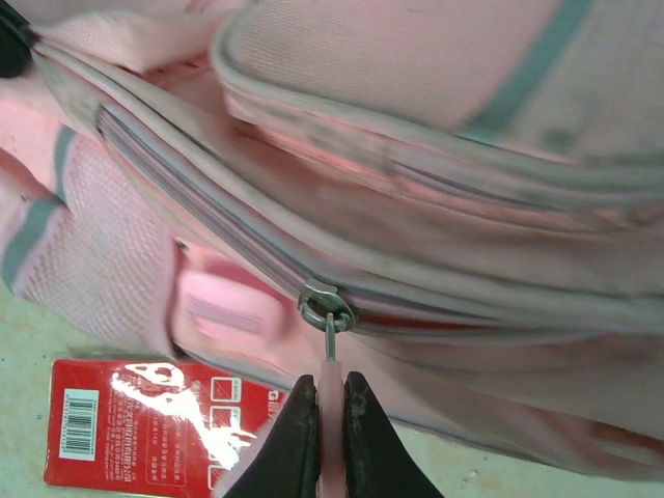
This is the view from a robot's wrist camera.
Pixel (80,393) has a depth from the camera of 24.9 centimetres.
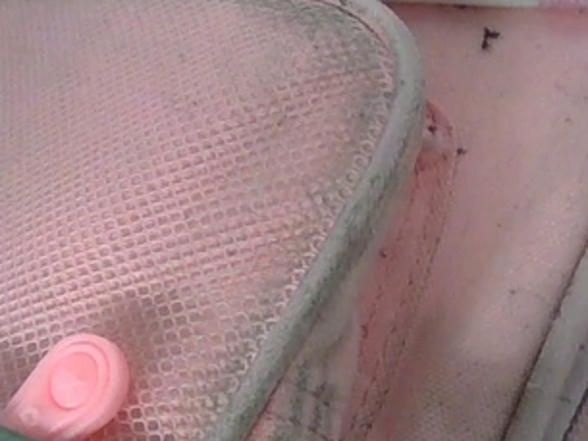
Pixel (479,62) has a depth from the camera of 15.7 centimetres.
